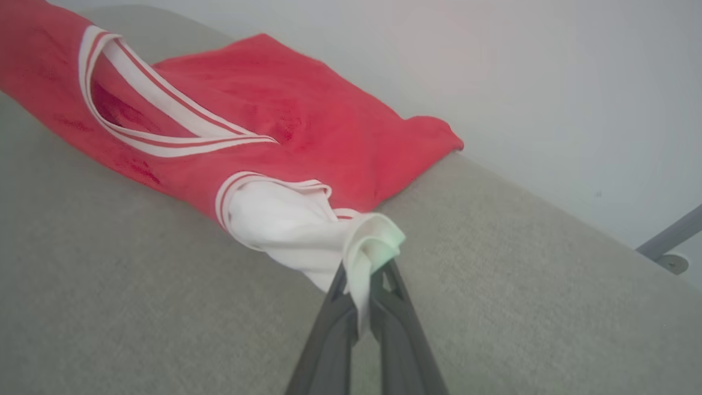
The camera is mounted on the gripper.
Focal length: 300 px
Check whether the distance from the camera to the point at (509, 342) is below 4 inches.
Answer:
No.
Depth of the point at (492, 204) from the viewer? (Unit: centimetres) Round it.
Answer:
30 centimetres.
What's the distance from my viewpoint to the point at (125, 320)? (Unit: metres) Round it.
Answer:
0.19 metres.
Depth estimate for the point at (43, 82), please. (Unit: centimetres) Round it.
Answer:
23 centimetres.
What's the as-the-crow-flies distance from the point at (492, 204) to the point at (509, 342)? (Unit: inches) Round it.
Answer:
5 inches.
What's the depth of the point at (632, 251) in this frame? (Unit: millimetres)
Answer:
289 millimetres.
